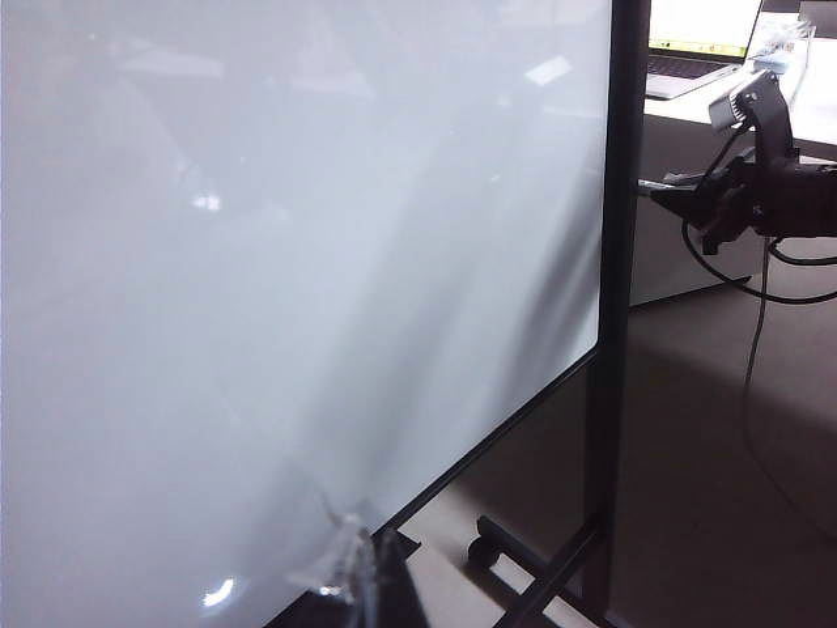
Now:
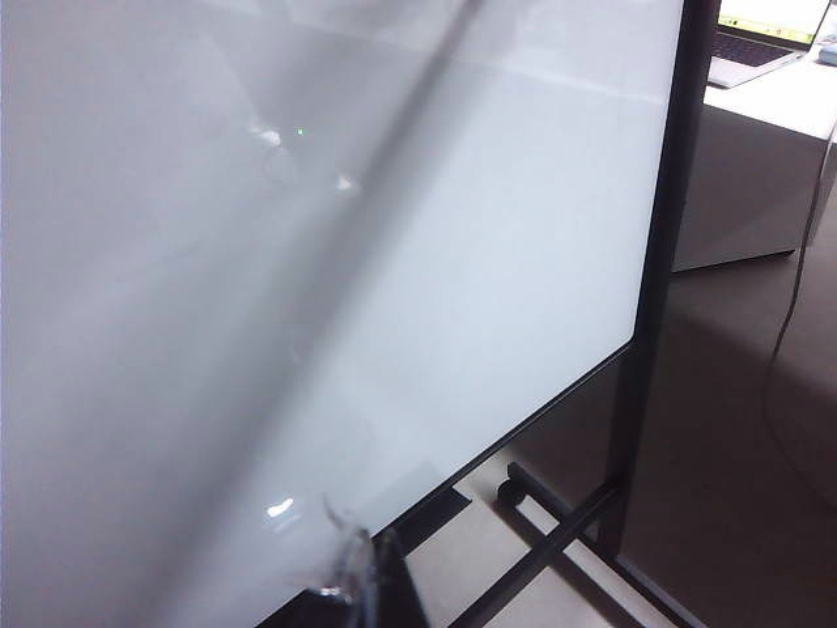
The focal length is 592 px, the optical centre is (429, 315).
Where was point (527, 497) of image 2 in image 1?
[501, 555]
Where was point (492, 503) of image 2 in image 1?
[463, 566]
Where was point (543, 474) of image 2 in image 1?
[515, 526]
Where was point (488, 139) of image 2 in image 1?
[397, 58]
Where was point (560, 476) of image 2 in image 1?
[535, 529]
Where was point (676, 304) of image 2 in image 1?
[639, 337]
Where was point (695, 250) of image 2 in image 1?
[650, 282]
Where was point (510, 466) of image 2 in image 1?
[479, 521]
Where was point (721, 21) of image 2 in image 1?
[653, 44]
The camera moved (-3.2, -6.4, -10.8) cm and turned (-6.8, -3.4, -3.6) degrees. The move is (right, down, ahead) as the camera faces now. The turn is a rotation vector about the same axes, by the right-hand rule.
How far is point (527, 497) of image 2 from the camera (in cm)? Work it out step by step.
In image 1: (501, 555)
Lens distortion: small
With the camera's turn undone = (501, 555) rotated by (6.8, 3.4, 3.6) degrees = (521, 483)
Parallax in y = 483 - 497 = -14 px
Pixels from centre = 483 - 315 = 168 px
Depth = (focal length * move down - pixels from centre * move ahead) / parallax = (592 * (-6.4) - 168 * (-10.8)) / (-14) = (-3788.8 - (-1814.4)) / (-14) = -1974.4 / (-14) = 141.0 cm
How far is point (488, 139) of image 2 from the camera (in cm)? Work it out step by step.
In image 1: (397, 58)
Lens distortion: small
With the camera's turn undone = (397, 58) rotated by (6.8, 3.4, 3.6) degrees = (451, -31)
Parallax in y = -31 - 139 = -170 px
Pixels from centre = -31 - 315 = -346 px
Depth = (focal length * move down - pixels from centre * move ahead) / parallax = (592 * (-6.4) - (-346) * (-10.8)) / (-170) = (-3788.8 - 3736.8) / (-170) = -7525.6 / (-170) = 44.3 cm
